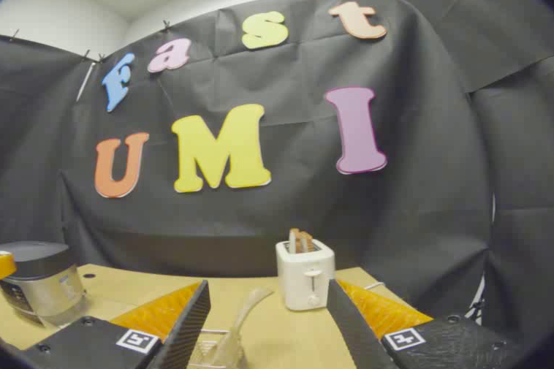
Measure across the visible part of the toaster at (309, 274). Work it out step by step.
Physical span ≈ 12.3 cm
Edge pixels: (278, 277), (334, 272)
Span in the image = √((334 − 278)² + (277 − 272)²) = 56 px
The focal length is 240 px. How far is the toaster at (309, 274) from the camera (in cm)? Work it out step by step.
Depth = focal length × physical span ÷ span in the image = 240 × 12.3 ÷ 56 = 52.7 cm
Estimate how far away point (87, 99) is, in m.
1.04
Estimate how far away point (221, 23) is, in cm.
80.7
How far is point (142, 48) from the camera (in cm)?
95.8
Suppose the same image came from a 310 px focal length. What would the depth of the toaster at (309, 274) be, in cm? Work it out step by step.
Depth = focal length × physical span ÷ span in the image = 310 × 12.3 ÷ 56 = 68.1 cm
